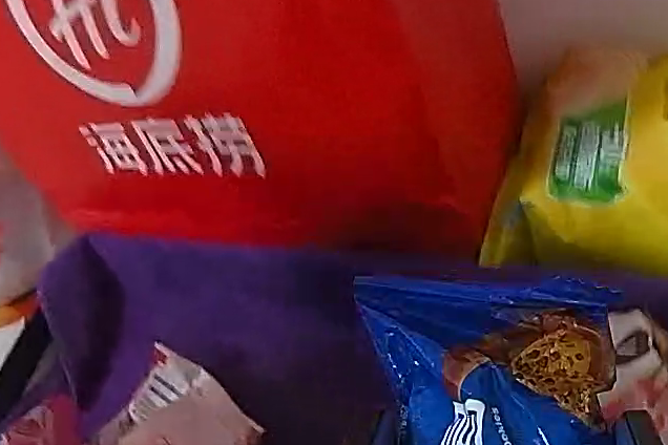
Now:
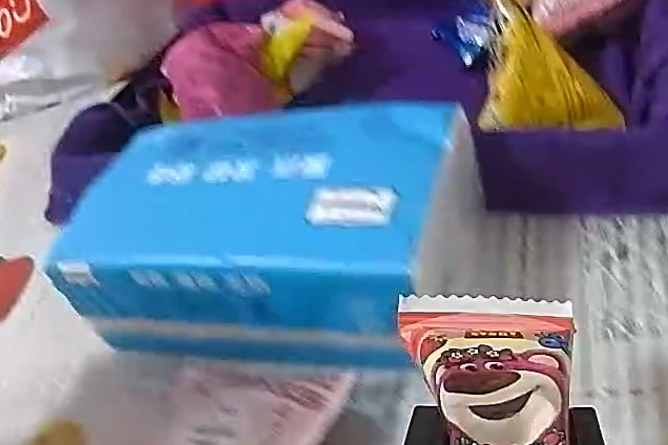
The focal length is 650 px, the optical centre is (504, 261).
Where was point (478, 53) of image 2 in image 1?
out of view
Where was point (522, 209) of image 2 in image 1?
out of view
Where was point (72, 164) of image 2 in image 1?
out of view
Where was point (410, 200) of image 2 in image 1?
out of view
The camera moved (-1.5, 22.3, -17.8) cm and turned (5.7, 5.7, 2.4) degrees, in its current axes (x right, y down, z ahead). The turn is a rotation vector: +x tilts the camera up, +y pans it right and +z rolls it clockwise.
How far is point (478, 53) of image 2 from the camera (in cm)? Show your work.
In image 1: out of view, so can't triangulate
Estimated depth ~ 35.4 cm
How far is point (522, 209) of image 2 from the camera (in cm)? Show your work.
In image 1: out of view, so can't triangulate
Estimated depth ~ 26.9 cm
